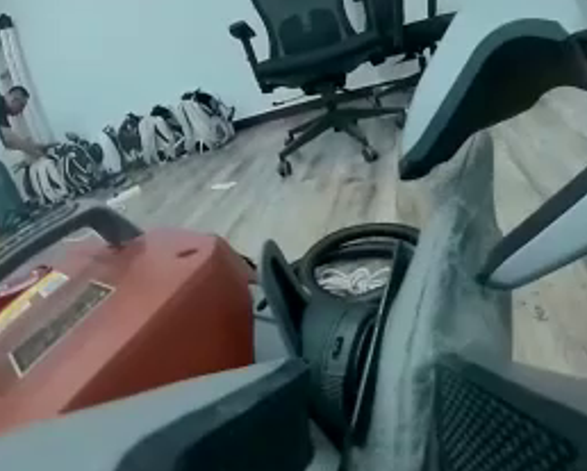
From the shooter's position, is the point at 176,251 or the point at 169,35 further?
the point at 169,35

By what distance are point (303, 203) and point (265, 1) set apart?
1350 millimetres

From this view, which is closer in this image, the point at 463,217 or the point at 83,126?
the point at 463,217

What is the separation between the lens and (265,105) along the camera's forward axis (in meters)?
2.700

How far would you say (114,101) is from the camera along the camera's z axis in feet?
10.103

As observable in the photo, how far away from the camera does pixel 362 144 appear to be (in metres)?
1.418

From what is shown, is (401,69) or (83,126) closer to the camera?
(401,69)

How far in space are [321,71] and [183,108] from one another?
157.6 centimetres

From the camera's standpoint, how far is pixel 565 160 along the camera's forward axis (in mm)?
854

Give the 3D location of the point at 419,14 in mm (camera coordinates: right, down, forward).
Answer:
(810, -1502, 1933)

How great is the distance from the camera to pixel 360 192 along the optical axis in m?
1.163

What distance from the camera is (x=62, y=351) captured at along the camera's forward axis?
137 mm

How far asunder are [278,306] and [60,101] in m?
4.243

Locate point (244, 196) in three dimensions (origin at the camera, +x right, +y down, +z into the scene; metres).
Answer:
(-0.216, -0.167, 1.517)

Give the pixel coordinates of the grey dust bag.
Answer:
(428, 299)

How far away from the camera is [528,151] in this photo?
0.982m

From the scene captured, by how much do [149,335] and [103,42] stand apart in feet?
11.906

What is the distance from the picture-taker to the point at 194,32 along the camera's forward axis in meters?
2.525
